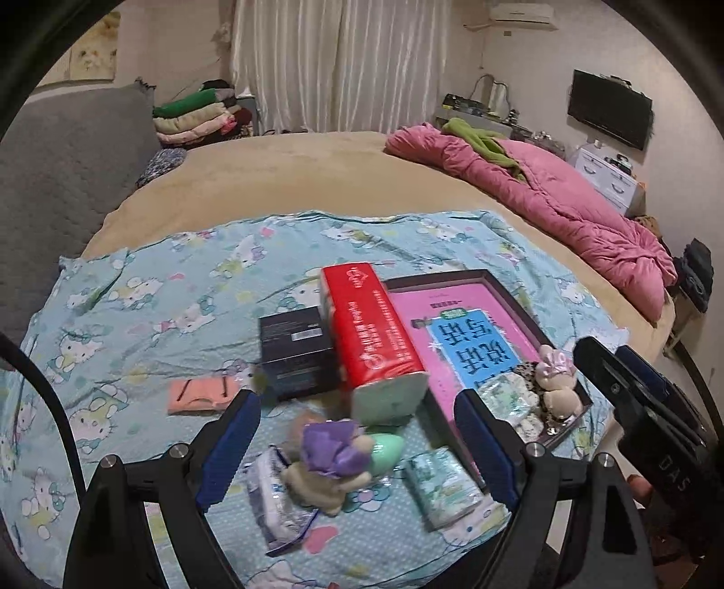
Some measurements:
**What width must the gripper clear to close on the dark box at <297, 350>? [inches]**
2.9 inches

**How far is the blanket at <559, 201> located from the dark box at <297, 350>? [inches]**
37.6 inches

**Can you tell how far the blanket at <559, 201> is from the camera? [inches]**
27.6 inches

